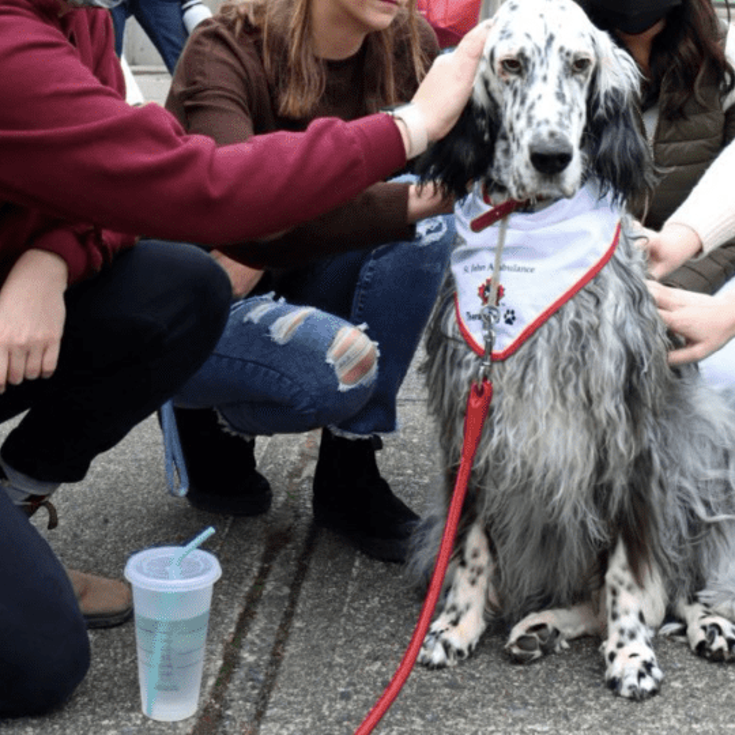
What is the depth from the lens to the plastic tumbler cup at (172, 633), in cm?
242.2
